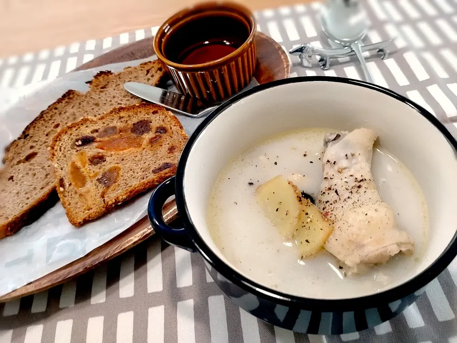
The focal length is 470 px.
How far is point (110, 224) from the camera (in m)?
0.335
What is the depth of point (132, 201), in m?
0.350
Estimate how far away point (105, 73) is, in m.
0.444
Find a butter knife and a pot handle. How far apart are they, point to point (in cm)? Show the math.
Butter knife: pixel (175, 98), depth: about 40.9 cm
Pot handle: pixel (159, 221), depth: about 24.5 cm
Gap across the image: about 9.0 cm
Depth gap = 40.9 - 24.5 = 16.4 cm
Straight-line distance = sqrt(gap across the image^2 + depth gap^2) = sqrt(9.0^2 + 16.4^2) = 18.7 cm
